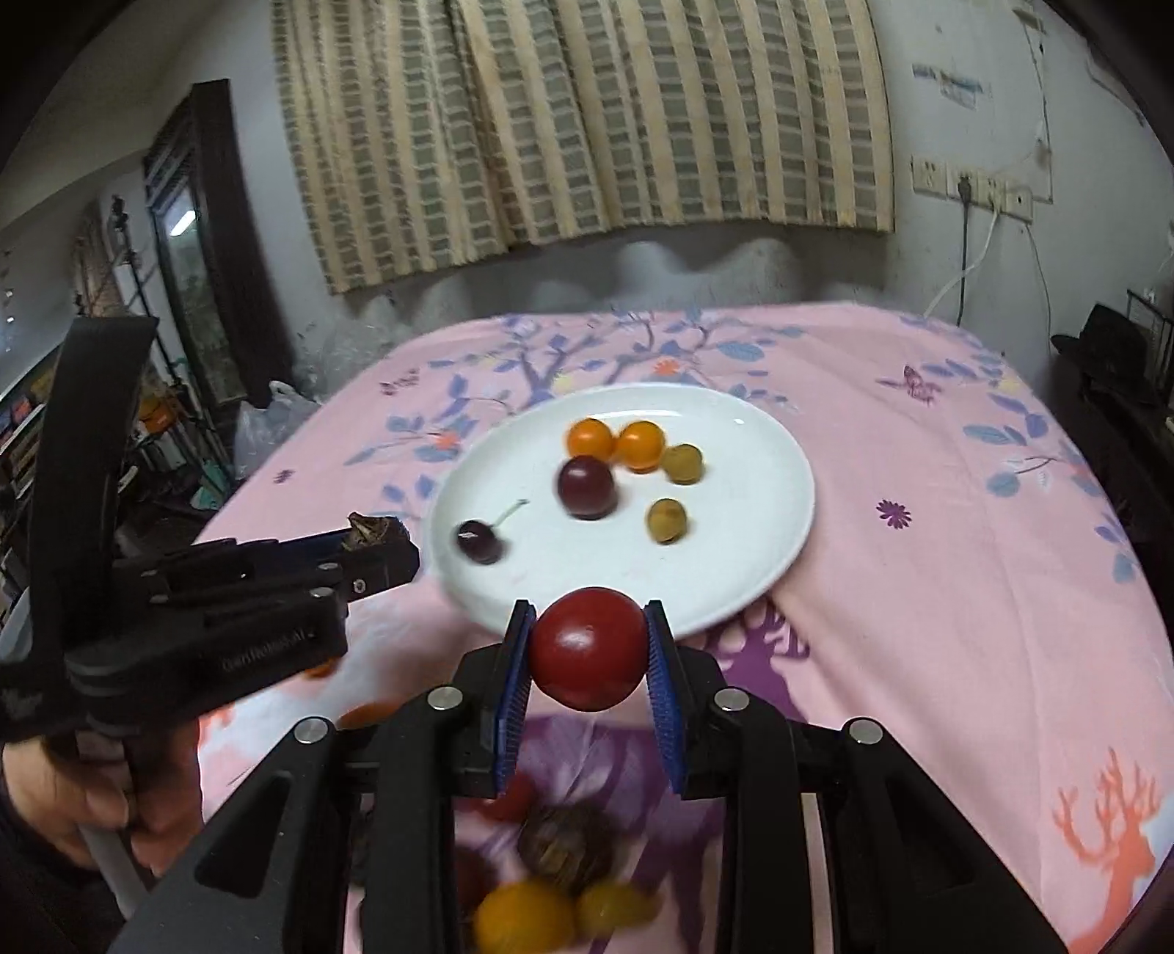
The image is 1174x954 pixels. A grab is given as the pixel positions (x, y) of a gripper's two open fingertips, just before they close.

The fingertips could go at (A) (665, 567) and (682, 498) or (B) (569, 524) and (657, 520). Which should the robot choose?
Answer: A

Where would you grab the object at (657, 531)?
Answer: [[632, 525], [701, 534]]

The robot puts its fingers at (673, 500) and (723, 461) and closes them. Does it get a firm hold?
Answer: No

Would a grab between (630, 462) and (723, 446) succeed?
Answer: No

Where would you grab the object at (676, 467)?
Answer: [[632, 481], [732, 466]]

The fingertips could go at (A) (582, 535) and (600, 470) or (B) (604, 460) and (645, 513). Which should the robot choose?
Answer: A

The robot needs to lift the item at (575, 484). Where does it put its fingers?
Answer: [[550, 494], [597, 527]]

